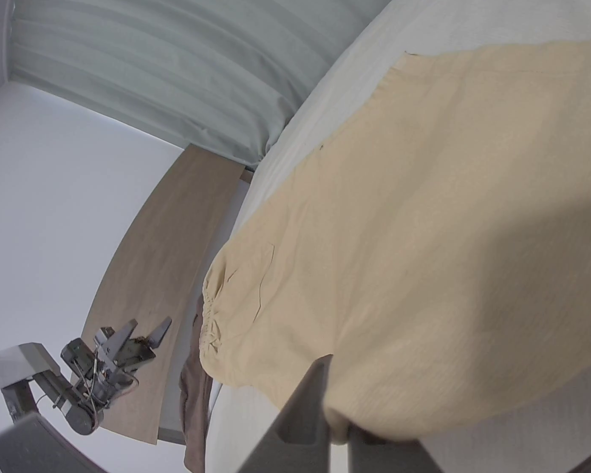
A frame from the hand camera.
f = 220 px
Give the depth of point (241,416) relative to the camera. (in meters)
Around 0.229 m.
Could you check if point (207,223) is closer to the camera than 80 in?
Yes.
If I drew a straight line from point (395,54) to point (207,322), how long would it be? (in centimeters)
Around 53.9 cm.
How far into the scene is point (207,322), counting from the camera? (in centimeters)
Around 40.3 cm.
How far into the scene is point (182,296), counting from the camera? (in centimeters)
Around 91.4 cm.
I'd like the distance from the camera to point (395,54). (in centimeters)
Around 23.0 cm.
